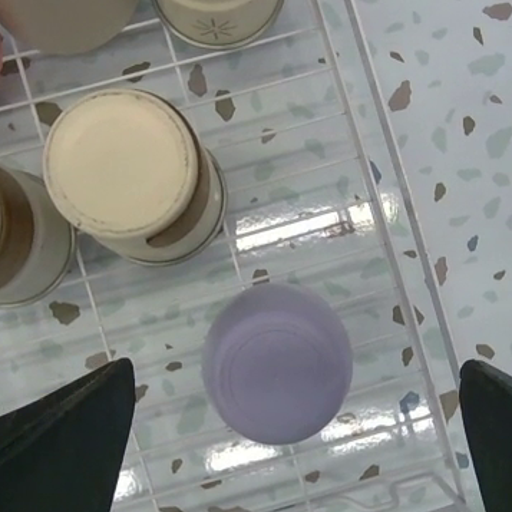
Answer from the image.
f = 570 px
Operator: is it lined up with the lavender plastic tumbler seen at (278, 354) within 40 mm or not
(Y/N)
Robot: N
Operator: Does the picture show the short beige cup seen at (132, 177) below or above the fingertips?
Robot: above
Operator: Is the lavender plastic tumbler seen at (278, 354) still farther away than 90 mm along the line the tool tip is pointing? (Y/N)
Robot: N
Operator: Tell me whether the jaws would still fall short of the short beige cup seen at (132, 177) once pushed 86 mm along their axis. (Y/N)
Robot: Y
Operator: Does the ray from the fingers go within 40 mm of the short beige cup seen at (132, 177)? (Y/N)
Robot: N
